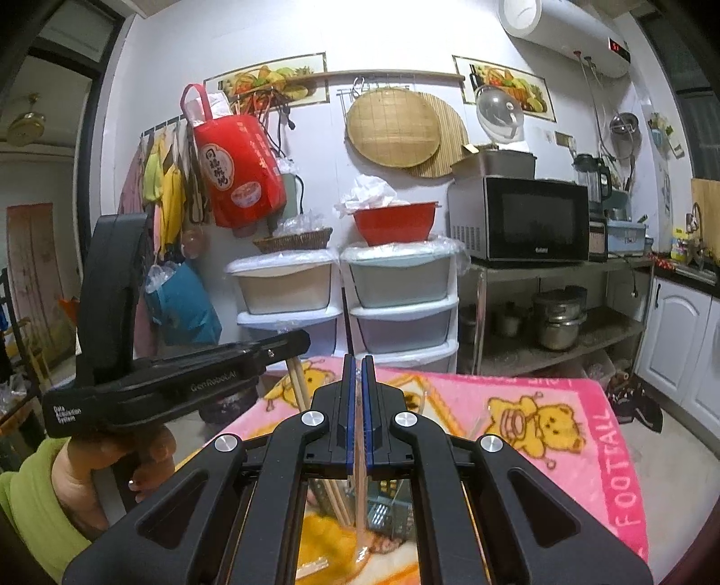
Which is the more faraway one, the red bowl at 394,223 or the spot at pixel 576,416? Use a full sentence.
=> Checking the red bowl at 394,223 against the spot at pixel 576,416, the farther from the camera turns out to be the red bowl at 394,223.
what depth is the table stand plastic drawers at 401,306 at
Use a full sentence.
=> From the viewpoint of this photo, the table stand plastic drawers at 401,306 is 811mm away.
What's the depth to the microwave at 527,218? Use a full sentence.
=> The distance from the camera to the microwave at 527,218 is 705mm.
Which is farther away in this picture, the spot at pixel 309,370 or the spot at pixel 449,79? Use a full sentence.
=> Of the two, the spot at pixel 309,370 and the spot at pixel 449,79, the farther is the spot at pixel 449,79.
Find the distance between the spot at pixel 331,375 and the camera. Use a full sentence.
=> From where the picture was taken, the spot at pixel 331,375 is about 699mm away.
Let me know the depth of the spot at pixel 263,189. Use a full sentence.
=> Seen from the camera, the spot at pixel 263,189 lies at a depth of 843mm.
Guess how far the spot at pixel 251,288 is from the lens. Use a full sentence.
=> Relative to the camera, the spot at pixel 251,288 sits at a depth of 818mm.
Quick one: depth of the spot at pixel 542,355? Use a full sentence.
=> From the lens, the spot at pixel 542,355 is about 877mm away.
